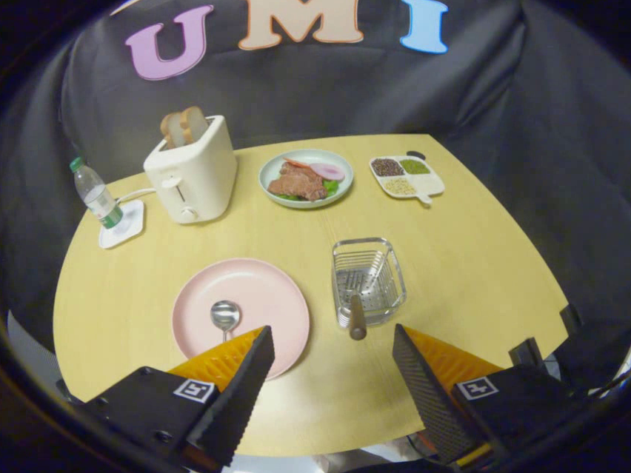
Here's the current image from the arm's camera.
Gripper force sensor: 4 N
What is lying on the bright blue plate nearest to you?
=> The plate nearest to me is pink, not blue, and a spoon is lying on it.
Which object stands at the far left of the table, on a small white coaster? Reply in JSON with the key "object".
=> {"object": "bottle"}
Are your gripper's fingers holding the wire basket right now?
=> No, they're not.
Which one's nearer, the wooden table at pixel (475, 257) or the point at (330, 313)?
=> point at (330, 313)
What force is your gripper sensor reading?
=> 4 N
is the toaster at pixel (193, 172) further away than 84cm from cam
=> no
